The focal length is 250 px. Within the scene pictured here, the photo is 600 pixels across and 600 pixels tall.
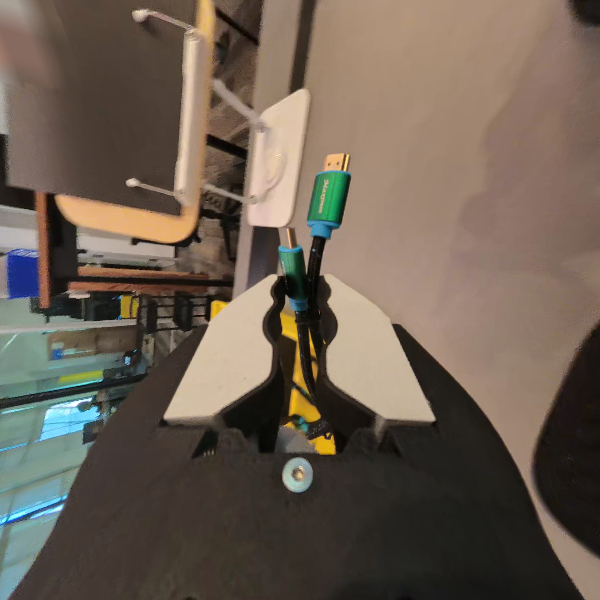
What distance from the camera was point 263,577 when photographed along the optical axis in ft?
0.12

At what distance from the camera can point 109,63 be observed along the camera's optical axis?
0.35 m

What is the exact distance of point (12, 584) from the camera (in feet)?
11.35

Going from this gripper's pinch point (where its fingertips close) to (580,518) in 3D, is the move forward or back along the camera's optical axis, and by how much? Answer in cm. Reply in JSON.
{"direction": "forward", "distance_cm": 3.3}

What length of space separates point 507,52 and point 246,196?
1.573 feet

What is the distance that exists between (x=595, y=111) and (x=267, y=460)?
0.30m

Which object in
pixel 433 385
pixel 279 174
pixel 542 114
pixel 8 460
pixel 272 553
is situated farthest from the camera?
pixel 8 460

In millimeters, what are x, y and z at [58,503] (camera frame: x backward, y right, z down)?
(-4364, -4190, 3535)

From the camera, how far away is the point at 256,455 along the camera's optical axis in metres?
0.05

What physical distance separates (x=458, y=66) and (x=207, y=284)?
197.3 cm

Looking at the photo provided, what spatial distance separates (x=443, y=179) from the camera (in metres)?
0.26

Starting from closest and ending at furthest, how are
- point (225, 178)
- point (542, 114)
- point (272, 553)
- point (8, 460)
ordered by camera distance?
point (272, 553) < point (542, 114) < point (225, 178) < point (8, 460)

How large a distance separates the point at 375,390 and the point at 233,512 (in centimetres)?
4.3

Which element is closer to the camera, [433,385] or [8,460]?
[433,385]

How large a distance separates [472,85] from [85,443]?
22.616 feet

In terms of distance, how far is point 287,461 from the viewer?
0.05 meters

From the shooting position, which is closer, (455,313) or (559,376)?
(559,376)

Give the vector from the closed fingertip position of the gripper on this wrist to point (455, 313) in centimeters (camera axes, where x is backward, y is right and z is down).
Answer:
(-10.8, 15.4, 2.4)

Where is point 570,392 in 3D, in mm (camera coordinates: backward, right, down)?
(-182, 196, 67)

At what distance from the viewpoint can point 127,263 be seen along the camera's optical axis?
3.73 metres

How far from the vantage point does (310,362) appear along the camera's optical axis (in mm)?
149

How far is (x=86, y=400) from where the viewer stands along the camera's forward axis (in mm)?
4742

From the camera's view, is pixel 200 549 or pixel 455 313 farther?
pixel 455 313

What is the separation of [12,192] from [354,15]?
165.2cm

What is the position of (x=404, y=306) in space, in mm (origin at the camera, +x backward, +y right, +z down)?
(-292, 121, 7)

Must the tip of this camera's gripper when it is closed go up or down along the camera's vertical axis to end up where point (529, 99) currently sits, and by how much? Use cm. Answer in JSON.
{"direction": "up", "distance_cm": 15.4}

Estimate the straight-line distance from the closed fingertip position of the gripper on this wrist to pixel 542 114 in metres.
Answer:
0.24
